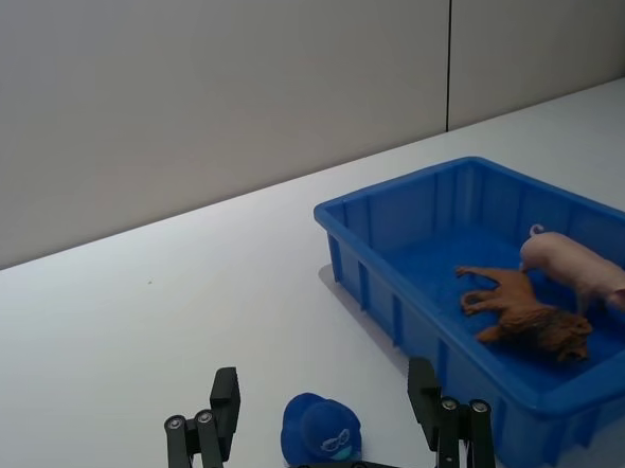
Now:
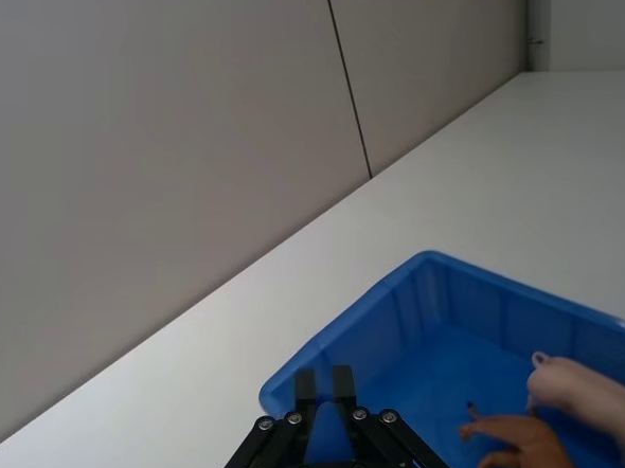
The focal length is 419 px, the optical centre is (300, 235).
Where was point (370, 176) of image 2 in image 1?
[446, 130]
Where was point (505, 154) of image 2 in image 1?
[578, 133]
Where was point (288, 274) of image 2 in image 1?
[353, 181]
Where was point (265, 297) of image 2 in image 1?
[329, 190]
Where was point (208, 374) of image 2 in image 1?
[271, 225]
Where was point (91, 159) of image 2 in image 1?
[229, 38]
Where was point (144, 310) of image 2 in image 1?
[232, 176]
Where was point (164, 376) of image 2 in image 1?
[237, 221]
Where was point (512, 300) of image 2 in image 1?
[529, 193]
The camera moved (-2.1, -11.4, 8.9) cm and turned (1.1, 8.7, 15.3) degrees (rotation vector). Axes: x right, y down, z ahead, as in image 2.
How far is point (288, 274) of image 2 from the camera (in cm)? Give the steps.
Same point in image 1: (353, 181)
Lens distortion: small
Corrected for the turn = (353, 181) rotated by (-1.1, -8.7, -15.3) degrees = (275, 186)
Shift in y = 186 - 274 = -88 px
Pixels from centre = 186 - 235 = -49 px
Depth = (focal length * move down - pixels from centre * move ahead) / shift = (419 * (-11.4) - (-49) * 8.9) / (-88) = (-4776.6 - (-436.1)) / (-88) = -4340.5 / (-88) = 49.3 cm
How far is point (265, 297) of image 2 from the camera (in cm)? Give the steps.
Same point in image 1: (329, 190)
Lens distortion: small
Corrected for the turn = (329, 190) rotated by (-1.1, -8.7, -15.3) degrees = (254, 200)
Shift in y = 200 - 297 = -97 px
Pixels from centre = 200 - 235 = -35 px
Depth = (focal length * move down - pixels from centre * move ahead) / shift = (419 * (-11.4) - (-35) * 8.9) / (-97) = (-4776.6 - (-311.5)) / (-97) = -4465.1 / (-97) = 46.0 cm
